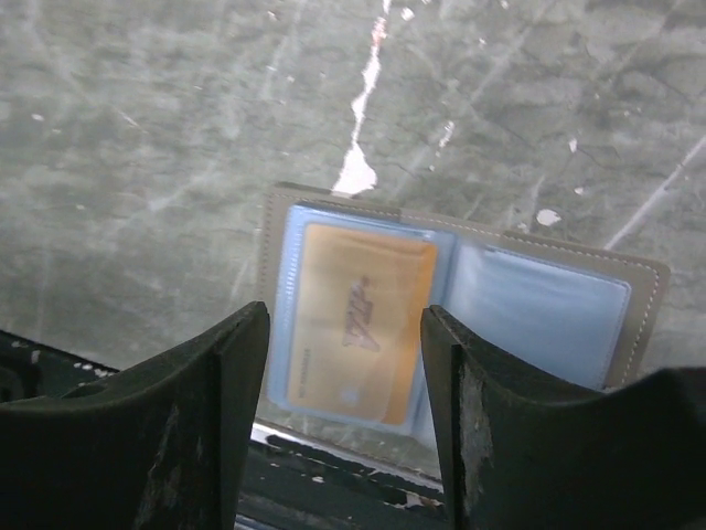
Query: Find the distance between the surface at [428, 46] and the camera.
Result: about 16.7 cm
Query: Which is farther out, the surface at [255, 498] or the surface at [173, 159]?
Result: the surface at [255, 498]
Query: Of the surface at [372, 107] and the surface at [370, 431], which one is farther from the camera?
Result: the surface at [370, 431]
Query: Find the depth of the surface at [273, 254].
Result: about 19.8 cm
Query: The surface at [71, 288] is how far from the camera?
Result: about 22.1 cm
